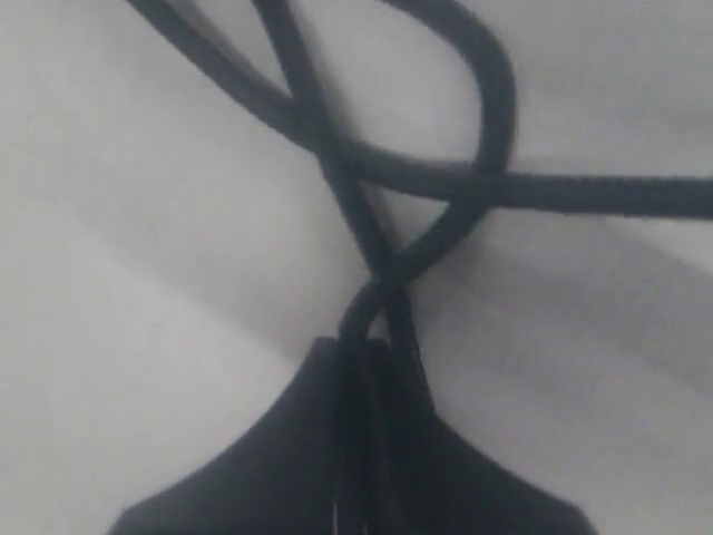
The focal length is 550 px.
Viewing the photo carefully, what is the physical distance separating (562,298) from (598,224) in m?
0.02

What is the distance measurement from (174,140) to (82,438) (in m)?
0.11

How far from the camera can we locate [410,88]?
0.12 metres

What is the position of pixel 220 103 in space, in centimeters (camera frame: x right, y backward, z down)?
(-3.4, -14.1, -3.6)

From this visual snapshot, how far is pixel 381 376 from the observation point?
0.320 ft

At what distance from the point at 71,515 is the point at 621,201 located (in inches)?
8.34

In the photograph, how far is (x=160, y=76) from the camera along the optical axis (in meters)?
0.15

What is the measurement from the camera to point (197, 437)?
16.9cm

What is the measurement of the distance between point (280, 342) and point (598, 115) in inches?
3.75

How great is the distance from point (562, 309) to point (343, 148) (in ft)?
0.20

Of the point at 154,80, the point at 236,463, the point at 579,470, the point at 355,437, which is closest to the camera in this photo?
the point at 236,463

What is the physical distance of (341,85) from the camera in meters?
0.13

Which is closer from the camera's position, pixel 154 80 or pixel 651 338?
pixel 651 338

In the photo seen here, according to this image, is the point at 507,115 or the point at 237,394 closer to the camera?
the point at 507,115

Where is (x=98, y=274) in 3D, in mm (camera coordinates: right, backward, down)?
(-79, -170, 10)

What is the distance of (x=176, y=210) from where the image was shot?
0.15 meters

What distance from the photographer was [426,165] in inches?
4.88

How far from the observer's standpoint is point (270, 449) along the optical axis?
2.85 inches

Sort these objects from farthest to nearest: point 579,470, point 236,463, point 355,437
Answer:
point 579,470
point 355,437
point 236,463

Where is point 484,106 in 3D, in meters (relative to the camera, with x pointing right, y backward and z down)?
(0.027, -0.116, -0.029)

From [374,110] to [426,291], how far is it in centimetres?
4.4

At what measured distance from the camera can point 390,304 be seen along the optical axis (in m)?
0.13

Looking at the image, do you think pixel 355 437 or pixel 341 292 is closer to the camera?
pixel 355 437
